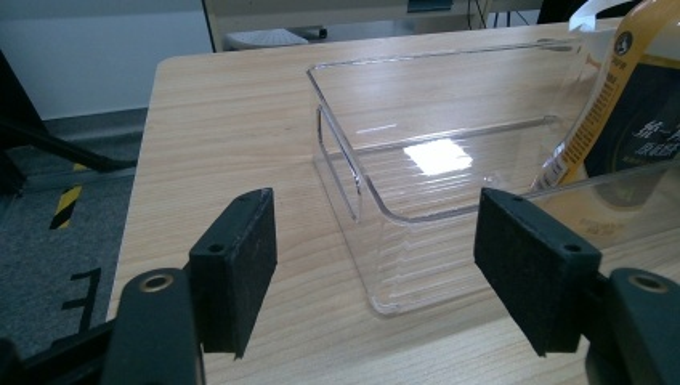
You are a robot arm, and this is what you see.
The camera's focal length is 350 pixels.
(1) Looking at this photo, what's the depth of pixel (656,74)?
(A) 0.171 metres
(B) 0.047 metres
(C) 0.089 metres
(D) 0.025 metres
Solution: A
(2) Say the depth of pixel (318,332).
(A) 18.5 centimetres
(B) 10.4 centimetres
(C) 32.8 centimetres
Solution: A
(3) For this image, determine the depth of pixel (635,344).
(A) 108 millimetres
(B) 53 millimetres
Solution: B
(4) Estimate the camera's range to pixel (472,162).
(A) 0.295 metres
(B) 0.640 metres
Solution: A
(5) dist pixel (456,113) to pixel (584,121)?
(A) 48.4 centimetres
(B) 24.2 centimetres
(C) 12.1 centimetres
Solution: C
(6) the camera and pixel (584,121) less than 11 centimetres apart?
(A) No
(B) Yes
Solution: A
